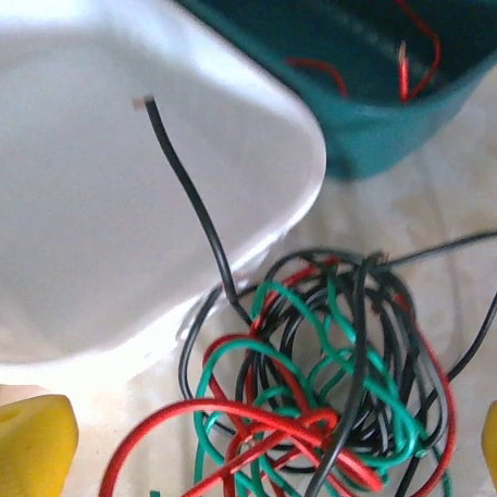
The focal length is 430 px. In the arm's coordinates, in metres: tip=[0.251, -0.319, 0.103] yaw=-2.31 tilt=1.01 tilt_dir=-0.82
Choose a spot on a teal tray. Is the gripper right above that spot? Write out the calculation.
Teal tray: at (371, 129)
Spot straight below the gripper: (254, 459)
Error right in the image ≈ 0.048 m
Error up in the image ≈ 0.143 m
Image right, in the arm's axes = (cos(yaw), sin(yaw)) = (cos(-2.31), sin(-2.31)) = (-0.674, -0.739)
Image up, in the arm's axes = (-sin(yaw), cos(yaw)) = (0.739, -0.674)
Move = error right · image right + error up · image up = 0.048 · (-0.674, -0.739) + 0.143 · (0.739, -0.674) = (0.073, -0.132) m
Goal = tip + move = (0.251, -0.319) + (0.073, -0.132) = (0.324, -0.451) m
Distance to move = √(0.073² + (-0.132)²) = 0.151 m
Lined up (within 0.02 m)? 0.151 ≥ 0.02, so no
